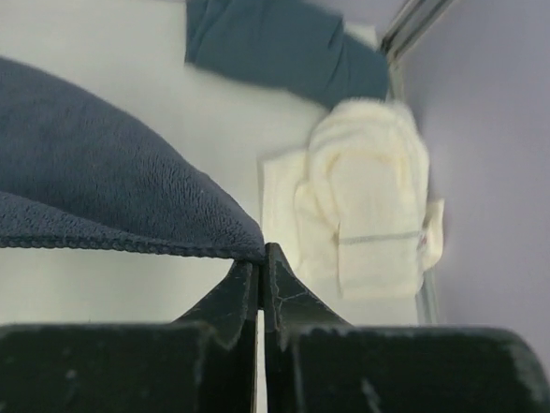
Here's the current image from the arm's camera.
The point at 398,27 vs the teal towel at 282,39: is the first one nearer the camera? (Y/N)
N
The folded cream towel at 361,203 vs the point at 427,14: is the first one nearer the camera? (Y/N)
Y
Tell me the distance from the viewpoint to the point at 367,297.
46.5 cm
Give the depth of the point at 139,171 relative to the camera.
16.1 cm
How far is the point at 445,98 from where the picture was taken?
52.5 cm
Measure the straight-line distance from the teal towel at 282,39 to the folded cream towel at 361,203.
21.2 cm
